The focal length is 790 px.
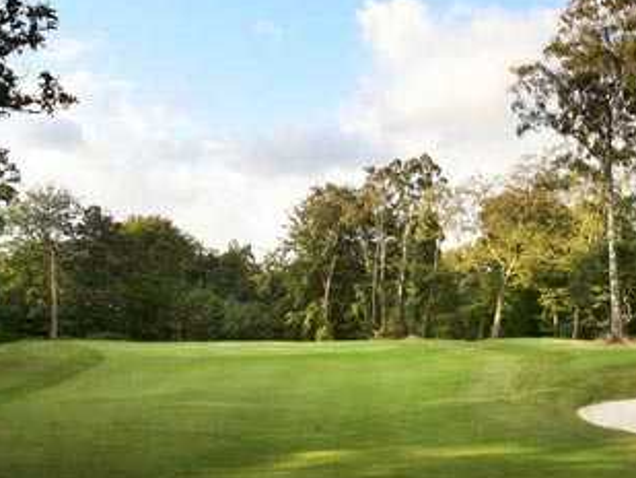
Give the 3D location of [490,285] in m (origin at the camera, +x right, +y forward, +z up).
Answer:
(12.57, 58.55, -3.39)

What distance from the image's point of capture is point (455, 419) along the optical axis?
522 inches

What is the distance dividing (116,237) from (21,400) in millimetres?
47133

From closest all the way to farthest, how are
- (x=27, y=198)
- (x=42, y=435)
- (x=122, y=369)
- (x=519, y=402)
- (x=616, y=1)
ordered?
(x=42, y=435) → (x=519, y=402) → (x=122, y=369) → (x=616, y=1) → (x=27, y=198)

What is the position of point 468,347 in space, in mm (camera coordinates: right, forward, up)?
(5185, 27739, -3752)

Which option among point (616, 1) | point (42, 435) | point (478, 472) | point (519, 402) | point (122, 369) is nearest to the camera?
point (478, 472)

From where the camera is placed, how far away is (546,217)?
52802 millimetres

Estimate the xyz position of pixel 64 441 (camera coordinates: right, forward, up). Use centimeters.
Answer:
(-361, 1108, -289)

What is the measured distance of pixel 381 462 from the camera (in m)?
10.0

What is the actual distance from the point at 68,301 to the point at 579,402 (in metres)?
47.0

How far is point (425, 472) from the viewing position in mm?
9471

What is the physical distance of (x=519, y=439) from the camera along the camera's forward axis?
11632 millimetres

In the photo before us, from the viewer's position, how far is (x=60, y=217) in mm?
55946

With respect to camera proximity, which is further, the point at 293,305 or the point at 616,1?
the point at 293,305

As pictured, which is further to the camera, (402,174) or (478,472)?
(402,174)

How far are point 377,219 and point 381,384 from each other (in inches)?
2079

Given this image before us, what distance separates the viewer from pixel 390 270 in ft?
232

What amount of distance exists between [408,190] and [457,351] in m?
43.1

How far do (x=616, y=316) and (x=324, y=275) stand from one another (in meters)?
41.5

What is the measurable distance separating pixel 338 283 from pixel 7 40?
49697mm

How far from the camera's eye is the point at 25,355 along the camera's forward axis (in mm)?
27875

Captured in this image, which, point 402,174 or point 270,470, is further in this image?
point 402,174

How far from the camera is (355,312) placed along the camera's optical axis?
69153mm
